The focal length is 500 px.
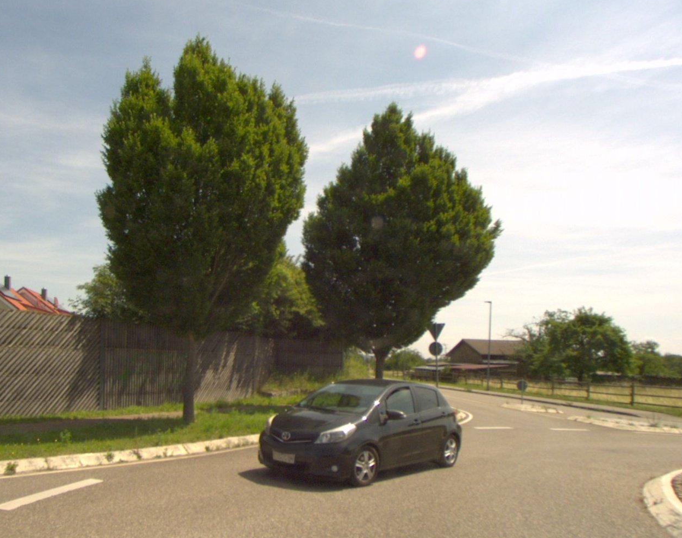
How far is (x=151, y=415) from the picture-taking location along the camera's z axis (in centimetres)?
1443

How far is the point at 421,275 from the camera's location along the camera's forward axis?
1732 cm

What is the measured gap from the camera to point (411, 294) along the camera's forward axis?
17.4 metres

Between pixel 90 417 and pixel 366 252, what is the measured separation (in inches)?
408

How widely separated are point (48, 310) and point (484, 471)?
40.2 metres

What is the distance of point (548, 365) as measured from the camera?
5205 centimetres

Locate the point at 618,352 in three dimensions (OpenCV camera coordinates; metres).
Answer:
(24.16, 7.93, 49.54)

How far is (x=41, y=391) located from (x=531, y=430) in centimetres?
1561

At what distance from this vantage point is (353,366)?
3186cm

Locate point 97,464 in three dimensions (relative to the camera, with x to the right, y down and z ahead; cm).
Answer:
(-384, 303, 696)

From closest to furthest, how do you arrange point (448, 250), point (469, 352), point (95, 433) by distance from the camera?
point (95, 433)
point (448, 250)
point (469, 352)

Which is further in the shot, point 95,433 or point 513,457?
point 513,457

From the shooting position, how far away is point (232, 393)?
803 inches

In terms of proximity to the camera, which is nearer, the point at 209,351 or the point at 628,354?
the point at 209,351

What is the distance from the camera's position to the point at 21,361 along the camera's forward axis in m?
11.7

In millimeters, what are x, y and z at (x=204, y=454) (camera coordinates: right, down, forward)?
(-2560, 3429, 8665)

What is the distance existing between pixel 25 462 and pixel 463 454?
23.8 feet

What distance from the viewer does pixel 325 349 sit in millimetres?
27617

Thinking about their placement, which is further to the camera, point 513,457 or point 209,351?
point 209,351

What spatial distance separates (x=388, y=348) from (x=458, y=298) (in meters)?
3.16

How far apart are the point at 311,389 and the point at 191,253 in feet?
51.4

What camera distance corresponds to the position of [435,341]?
2143 cm

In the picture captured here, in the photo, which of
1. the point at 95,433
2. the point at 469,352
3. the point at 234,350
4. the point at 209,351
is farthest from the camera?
the point at 469,352
